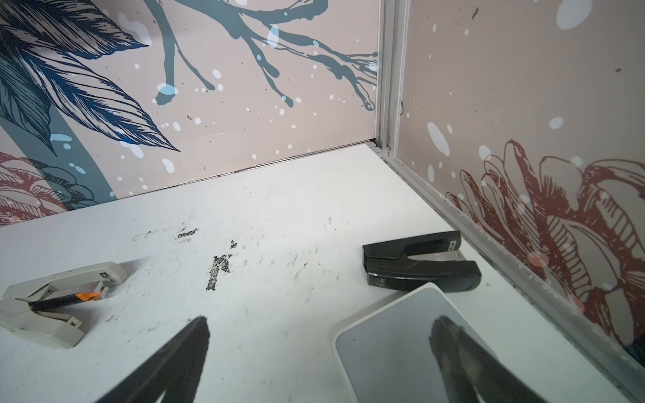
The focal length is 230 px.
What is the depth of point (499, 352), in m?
0.18
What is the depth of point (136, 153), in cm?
42.8
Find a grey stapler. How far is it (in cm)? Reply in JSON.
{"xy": [52, 300], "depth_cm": 23.1}
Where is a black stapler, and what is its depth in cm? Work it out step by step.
Pixel: (418, 265)
Edges: (366, 274), (465, 259)
Size in pixels = √((465 - 366)² + (274 - 259)²) = 100 px
True size ≈ 9.4 cm
Distance = focal length × true size / size in pixels = 230 × 9.4 / 100 = 21.6 cm
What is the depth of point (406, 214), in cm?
30.7
